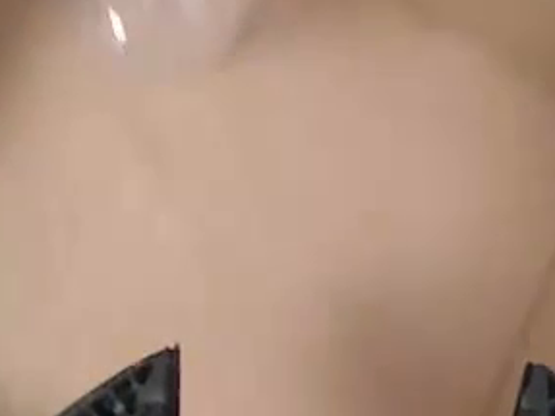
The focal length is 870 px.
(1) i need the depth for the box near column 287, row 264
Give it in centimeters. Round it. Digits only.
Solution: 22
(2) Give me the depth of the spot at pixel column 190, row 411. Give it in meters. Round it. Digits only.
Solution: 0.21
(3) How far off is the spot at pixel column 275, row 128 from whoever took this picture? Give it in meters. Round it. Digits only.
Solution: 0.22
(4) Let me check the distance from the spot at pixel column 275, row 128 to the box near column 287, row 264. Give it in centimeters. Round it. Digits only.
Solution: 3
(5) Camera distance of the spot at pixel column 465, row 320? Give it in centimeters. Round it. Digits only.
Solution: 22
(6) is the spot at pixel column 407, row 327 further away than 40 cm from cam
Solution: No
